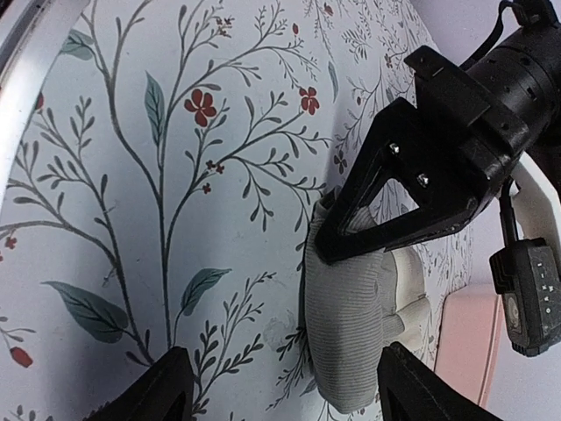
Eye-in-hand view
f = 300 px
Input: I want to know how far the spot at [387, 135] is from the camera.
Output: 5.3in
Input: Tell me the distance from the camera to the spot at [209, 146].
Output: 4.9in
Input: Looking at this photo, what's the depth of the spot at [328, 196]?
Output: 7.1in
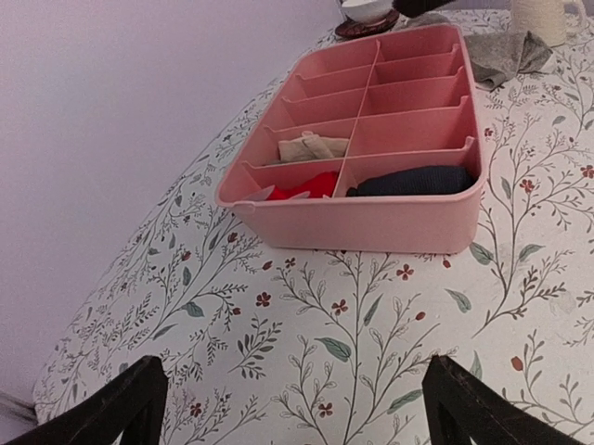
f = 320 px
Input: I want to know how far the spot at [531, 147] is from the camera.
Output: 10.3in
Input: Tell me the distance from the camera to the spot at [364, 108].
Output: 12.5in
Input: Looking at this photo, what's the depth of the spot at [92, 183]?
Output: 17.0in
